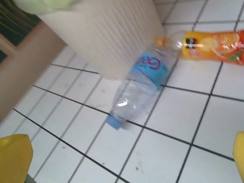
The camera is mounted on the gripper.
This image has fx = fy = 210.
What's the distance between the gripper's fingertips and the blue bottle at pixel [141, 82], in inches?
about 12.5 inches
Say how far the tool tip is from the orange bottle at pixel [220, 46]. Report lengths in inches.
about 13.1 inches
